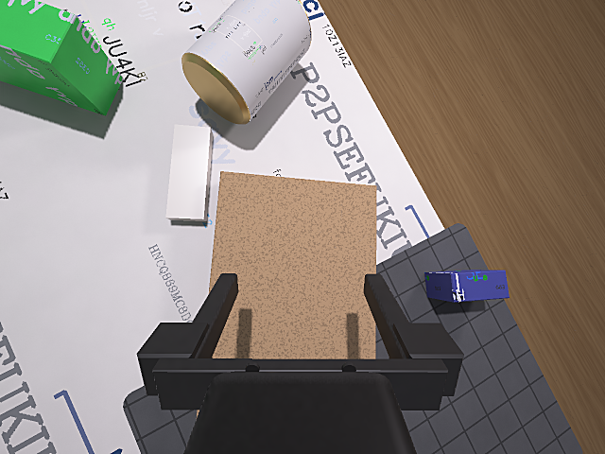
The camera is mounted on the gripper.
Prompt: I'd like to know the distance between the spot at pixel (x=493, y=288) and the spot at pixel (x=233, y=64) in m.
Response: 0.30

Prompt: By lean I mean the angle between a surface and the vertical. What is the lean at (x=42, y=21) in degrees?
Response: 90

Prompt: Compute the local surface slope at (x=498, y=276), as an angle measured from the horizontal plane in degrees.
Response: 1

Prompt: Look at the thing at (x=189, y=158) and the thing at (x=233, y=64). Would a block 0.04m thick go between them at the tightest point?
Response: No

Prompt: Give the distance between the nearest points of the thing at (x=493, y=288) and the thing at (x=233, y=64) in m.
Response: 0.24

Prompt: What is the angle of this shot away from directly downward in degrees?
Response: 12

